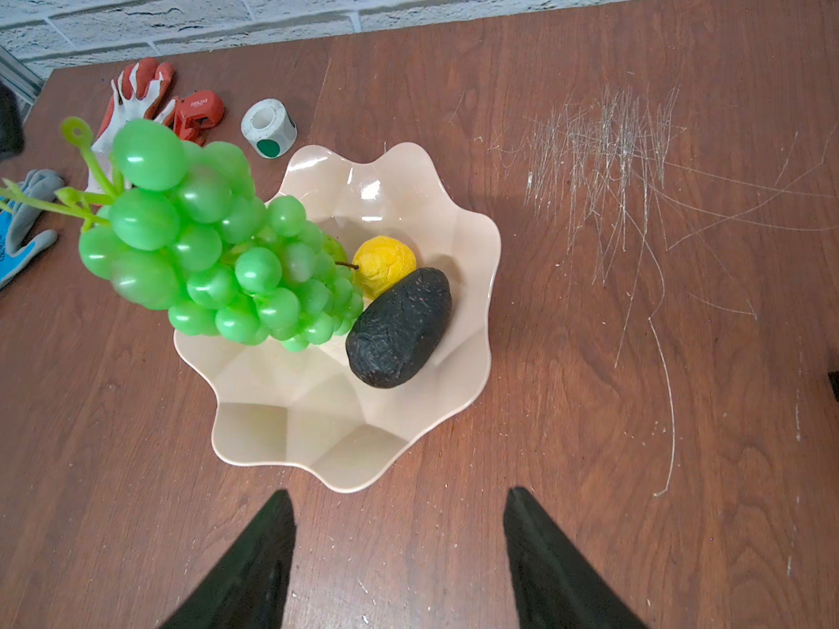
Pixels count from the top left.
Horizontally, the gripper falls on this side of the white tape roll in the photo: right
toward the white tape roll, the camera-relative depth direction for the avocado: farther
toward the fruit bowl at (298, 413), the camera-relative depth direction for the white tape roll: closer
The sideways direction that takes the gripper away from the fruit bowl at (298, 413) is right.
